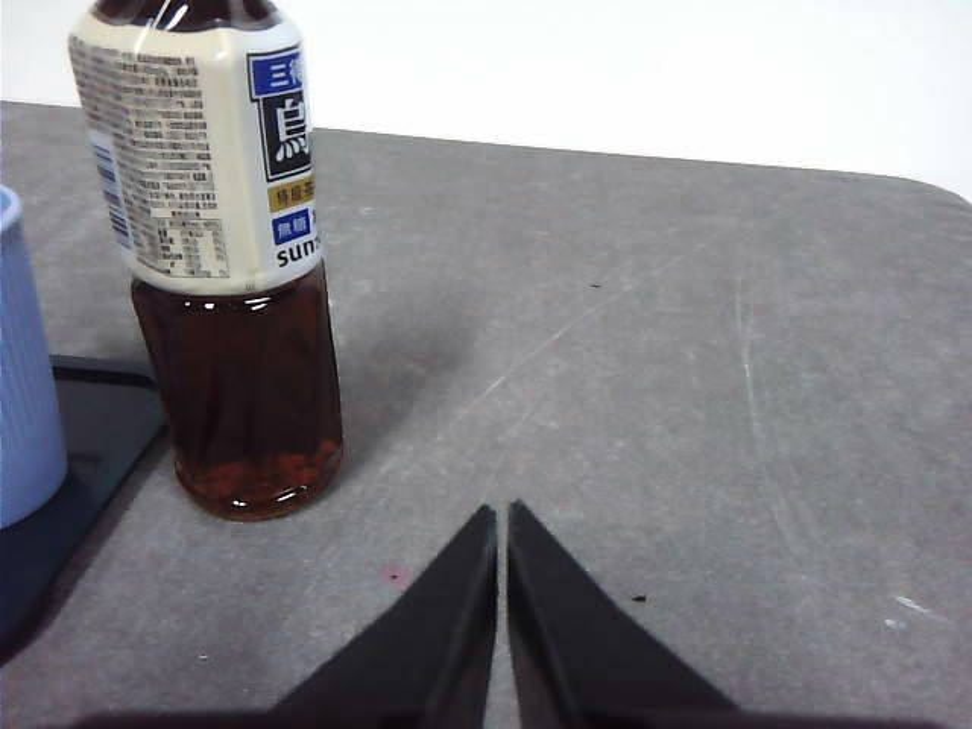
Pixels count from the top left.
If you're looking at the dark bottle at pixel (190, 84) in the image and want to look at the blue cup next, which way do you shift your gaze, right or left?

Left.

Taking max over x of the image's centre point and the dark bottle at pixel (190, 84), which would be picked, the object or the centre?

The centre.

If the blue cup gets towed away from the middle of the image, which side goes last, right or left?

Right.

